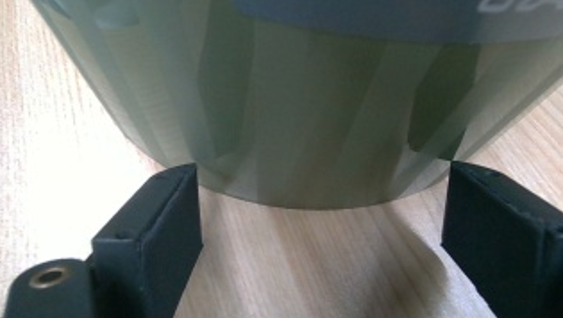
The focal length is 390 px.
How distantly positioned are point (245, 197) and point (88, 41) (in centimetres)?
5.6

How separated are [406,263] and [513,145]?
0.060 meters

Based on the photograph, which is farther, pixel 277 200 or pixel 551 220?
pixel 277 200

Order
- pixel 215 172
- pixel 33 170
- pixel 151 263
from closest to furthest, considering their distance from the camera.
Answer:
pixel 151 263 → pixel 215 172 → pixel 33 170

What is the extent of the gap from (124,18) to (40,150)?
2.90 inches

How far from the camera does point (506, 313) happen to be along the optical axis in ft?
0.232

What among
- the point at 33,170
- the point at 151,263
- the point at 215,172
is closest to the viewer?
the point at 151,263

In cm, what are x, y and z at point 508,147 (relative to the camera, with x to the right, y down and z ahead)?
(7.7, -0.4, 12.9)

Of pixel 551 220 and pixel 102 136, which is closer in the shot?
pixel 551 220

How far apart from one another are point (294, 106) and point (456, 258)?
0.056 m

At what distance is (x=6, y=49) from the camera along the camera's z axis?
0.140 meters

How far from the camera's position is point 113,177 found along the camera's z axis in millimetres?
115

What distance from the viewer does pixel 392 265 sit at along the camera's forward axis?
0.105m

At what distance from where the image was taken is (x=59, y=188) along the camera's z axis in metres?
0.112

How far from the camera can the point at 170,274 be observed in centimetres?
7.1

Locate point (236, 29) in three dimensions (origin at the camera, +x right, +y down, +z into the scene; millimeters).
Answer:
(-7, -20, 60)

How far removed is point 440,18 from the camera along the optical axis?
5.5cm

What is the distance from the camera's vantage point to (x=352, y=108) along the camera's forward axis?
72 mm

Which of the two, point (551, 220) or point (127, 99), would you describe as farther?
point (127, 99)

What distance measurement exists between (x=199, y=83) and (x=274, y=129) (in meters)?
0.018

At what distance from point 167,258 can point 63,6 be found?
0.049 m

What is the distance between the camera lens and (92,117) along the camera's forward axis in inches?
4.96

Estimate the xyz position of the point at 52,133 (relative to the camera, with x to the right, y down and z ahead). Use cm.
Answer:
(-7.1, -0.8, 12.2)
